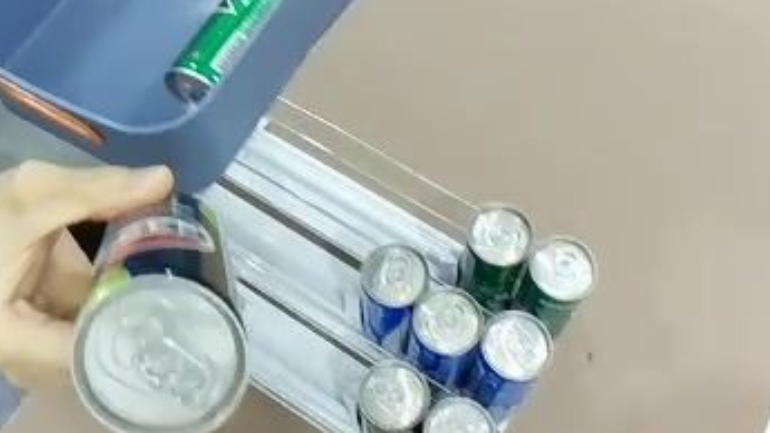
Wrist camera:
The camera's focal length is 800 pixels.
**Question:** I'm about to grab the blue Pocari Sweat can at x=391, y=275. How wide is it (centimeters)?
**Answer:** 4.1 centimeters

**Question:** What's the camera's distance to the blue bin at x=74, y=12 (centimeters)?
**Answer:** 54.5 centimeters

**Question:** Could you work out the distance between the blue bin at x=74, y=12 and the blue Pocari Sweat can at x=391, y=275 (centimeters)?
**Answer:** 30.4 centimeters

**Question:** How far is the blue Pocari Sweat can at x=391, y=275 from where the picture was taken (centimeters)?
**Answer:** 59.4 centimeters

